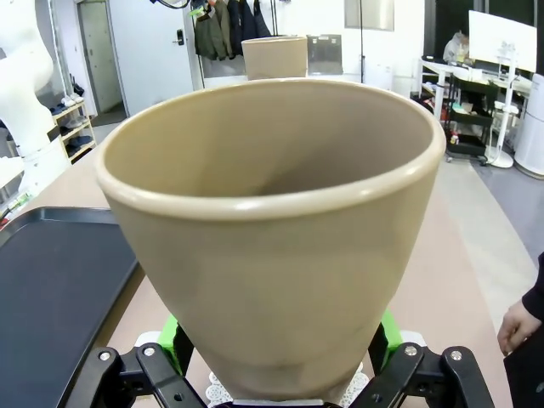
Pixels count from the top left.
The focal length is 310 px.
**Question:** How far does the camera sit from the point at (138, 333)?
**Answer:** 7.9 in.

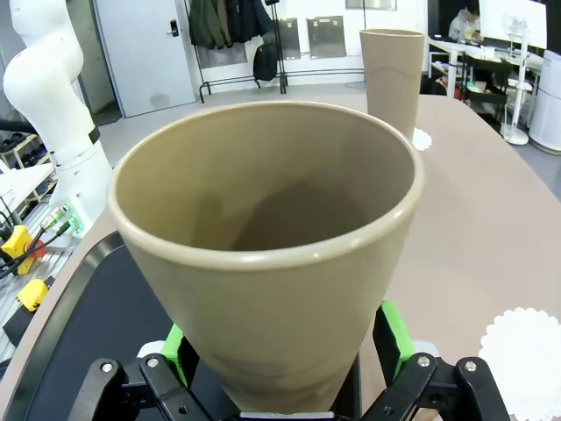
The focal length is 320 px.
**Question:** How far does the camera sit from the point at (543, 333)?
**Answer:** 6.8 in.

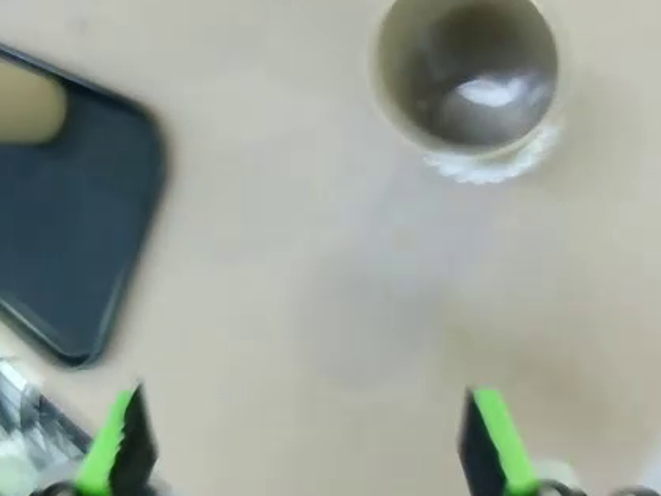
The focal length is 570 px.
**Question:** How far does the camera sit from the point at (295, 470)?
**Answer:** 17.1 in.

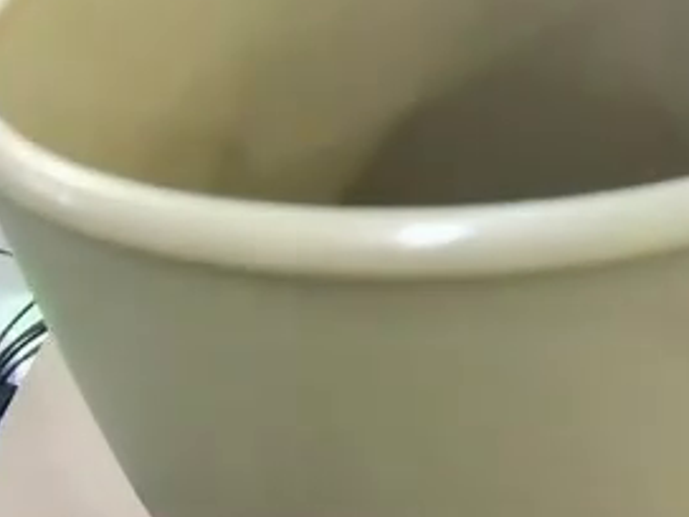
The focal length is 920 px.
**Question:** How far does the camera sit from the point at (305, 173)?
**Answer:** 4.8 in.

